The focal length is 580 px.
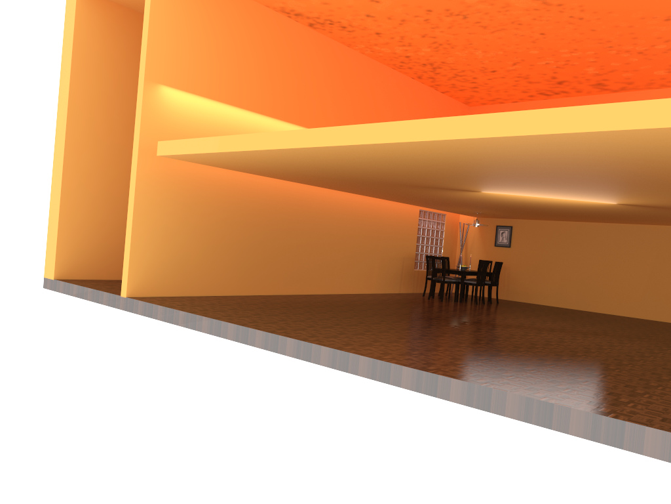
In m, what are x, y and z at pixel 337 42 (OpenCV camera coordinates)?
(0.04, -3.46, 9.61)

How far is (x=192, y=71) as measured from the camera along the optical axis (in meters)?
7.55

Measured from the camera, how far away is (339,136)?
4.95 metres

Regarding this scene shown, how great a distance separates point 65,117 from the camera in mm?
8391

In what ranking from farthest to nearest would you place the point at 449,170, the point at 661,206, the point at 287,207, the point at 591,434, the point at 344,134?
1. the point at 287,207
2. the point at 661,206
3. the point at 449,170
4. the point at 344,134
5. the point at 591,434

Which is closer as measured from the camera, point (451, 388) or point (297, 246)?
point (451, 388)

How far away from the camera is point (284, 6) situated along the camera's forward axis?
8.35 metres

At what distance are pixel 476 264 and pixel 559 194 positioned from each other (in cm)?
580

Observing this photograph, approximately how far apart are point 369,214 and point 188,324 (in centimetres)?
510

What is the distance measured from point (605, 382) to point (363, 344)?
1.99 m

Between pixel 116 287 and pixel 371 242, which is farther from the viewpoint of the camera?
pixel 371 242

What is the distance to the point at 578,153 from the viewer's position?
4.37 m

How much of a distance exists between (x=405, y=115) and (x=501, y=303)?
4.08 metres

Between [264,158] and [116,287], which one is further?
[116,287]

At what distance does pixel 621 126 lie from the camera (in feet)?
11.4

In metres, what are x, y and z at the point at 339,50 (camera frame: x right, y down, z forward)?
(0.07, -3.34, 9.66)

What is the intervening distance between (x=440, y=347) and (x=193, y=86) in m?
4.67

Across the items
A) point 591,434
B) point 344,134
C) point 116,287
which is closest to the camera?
point 591,434

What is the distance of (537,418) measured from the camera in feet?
12.3

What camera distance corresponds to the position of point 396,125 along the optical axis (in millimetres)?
4567

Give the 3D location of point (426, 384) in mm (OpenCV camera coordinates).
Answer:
(670, 975, 4289)

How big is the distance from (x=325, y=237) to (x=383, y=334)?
4028 millimetres

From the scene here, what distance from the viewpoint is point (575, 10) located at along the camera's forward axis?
25.0 feet
